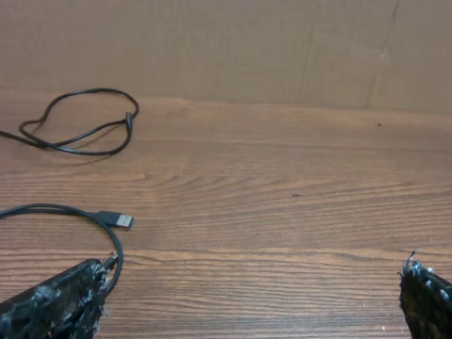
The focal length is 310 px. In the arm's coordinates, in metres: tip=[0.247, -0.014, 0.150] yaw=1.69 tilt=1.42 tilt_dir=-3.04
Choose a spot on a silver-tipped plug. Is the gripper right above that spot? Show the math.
Silver-tipped plug: at (124, 221)
Spot straight below the gripper: below the image
Error right in the image ≈ -0.123 m
Error up in the image ≈ 0.172 m
Image right, in the arm's axes = (cos(yaw), sin(yaw)) = (cos(1.69), sin(1.69)) = (-0.119, 0.993)
Image up, in the arm's axes = (-sin(yaw), cos(yaw)) = (-0.993, -0.119)
Move = error right · image right + error up · image up = -0.123 · (-0.119, 0.993) + 0.172 · (-0.993, -0.119) = (-0.156, -0.143) m
New position = tip + move = (0.247, -0.014) + (-0.156, -0.143) = (0.091, -0.157) m
Distance to move = √((-0.156)² + (-0.143)²) = 0.212 m
Lined up (within 0.02 m)? 0.212 ≥ 0.02, so no
